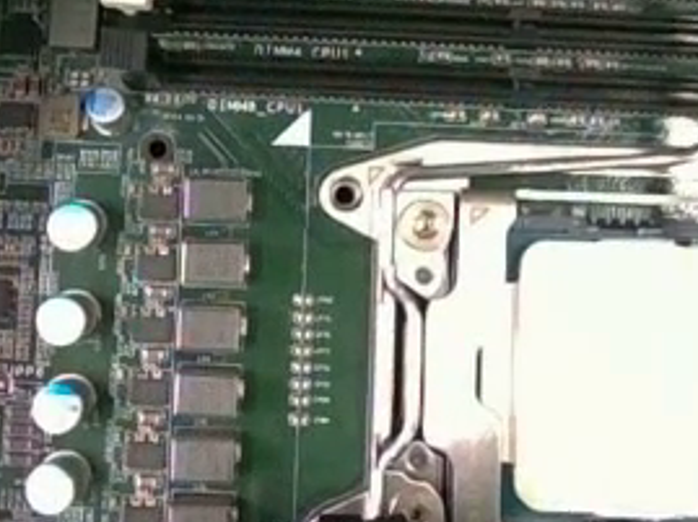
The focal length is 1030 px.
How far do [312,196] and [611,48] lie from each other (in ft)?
0.19

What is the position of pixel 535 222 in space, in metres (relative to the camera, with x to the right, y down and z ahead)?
(0.031, -0.007, 0.171)

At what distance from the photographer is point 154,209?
172 mm

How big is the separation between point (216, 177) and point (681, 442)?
3.37 inches

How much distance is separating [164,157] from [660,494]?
0.318ft

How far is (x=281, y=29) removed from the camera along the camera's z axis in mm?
171

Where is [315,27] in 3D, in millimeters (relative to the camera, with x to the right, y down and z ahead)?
(-6, -40, 172)

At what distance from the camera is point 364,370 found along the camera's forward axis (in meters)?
0.17

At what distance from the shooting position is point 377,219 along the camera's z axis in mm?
173

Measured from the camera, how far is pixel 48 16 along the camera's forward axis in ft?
0.56

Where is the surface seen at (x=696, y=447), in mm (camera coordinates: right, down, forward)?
(55, 29, 170)

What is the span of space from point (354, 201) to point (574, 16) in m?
0.05

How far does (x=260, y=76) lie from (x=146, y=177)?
1.01 inches

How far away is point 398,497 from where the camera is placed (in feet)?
0.56

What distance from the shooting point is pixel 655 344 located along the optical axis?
169 millimetres

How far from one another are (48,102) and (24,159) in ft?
0.03

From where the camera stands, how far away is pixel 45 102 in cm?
17.1

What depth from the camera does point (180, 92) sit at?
0.563 feet
